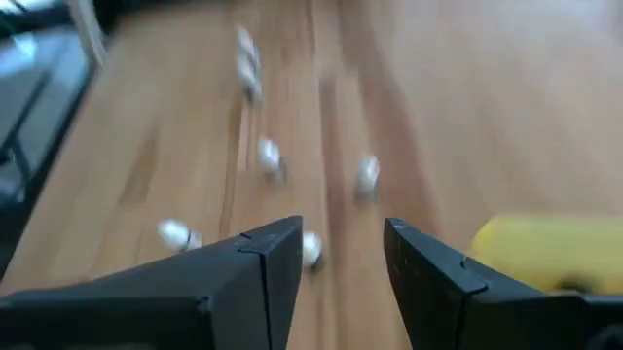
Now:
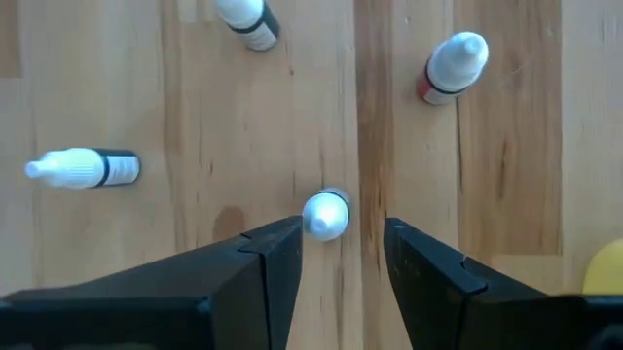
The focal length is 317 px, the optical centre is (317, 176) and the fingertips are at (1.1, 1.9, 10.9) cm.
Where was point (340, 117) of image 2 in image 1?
[317, 213]
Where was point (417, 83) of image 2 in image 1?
[353, 195]
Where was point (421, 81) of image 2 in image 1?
[355, 194]
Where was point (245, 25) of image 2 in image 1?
[270, 171]
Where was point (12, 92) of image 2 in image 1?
[138, 208]
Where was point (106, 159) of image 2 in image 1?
[190, 233]
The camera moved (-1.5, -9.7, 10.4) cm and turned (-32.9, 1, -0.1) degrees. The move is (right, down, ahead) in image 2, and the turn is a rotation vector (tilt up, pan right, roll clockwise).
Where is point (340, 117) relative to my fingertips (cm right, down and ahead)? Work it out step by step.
In image 1: (317, 213)
Lens distortion: small
Corrected for the turn = (317, 213) rotated by (32.9, -1, 0.1) degrees = (311, 20)
Shift in y = 20 − 117 = -97 px
Pixels from centre = 20 − 176 = -156 px
Depth = (focal length × move down − pixels from centre × move ahead) / shift = (317 × (-9.7) − (-156) × 10.4) / (-97) = (-3074.9 − (-1622.4)) / (-97) = -1452.5 / (-97) = 15.0 cm
Right of the camera = (x − centre x) × depth / focal length = (340 − 317) × 15.0 / 317 = 1.1 cm
Down from the camera = (y − centre y) × depth / focal length = (117 − 176) × 15.0 / 317 = -2.8 cm
From the fingertips = (right, down, depth) − fingertips = (1.1, -2.8, 15.0) − (1.1, 1.9, 10.9) = (0.0, -4.7, 4.1) cm
Would the fingertips close on that exact spot? no
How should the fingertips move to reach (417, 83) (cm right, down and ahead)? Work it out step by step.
In image 1: (353, 195)
Lens distortion: small
Corrected for the turn = (353, 195) rotated by (32.9, -1, 0.1) degrees = (352, -3)
Shift in y = -3 − 83 = -86 px
Pixels from centre = -3 − 176 = -179 px
Depth = (focal length × move down − pixels from centre × move ahead) / shift = (317 × (-9.7) − (-179) × 10.4) / (-86) = (-3074.9 − (-1861.6)) / (-86) = -1213.3 / (-86) = 14.1 cm
Right of the camera = (x − centre x) × depth / focal length = (417 − 317) × 14.1 / 317 = 4.4 cm
Down from the camera = (y − centre y) × depth / focal length = (83 − 176) × 14.1 / 317 = -4.1 cm
From the fingertips = (right, down, depth) − fingertips = (4.4, -4.1, 14.1) − (1.1, 1.9, 10.9) = (3.3, -6.0, 3.2) cm
Would the fingertips close on that exact spot? no
